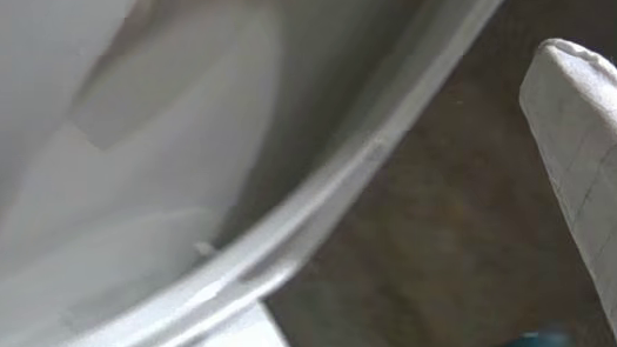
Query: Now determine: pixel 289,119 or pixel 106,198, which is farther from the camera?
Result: pixel 289,119
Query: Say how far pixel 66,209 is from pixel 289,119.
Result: approx. 5.3 inches
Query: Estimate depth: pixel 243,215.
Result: approx. 16.3 inches
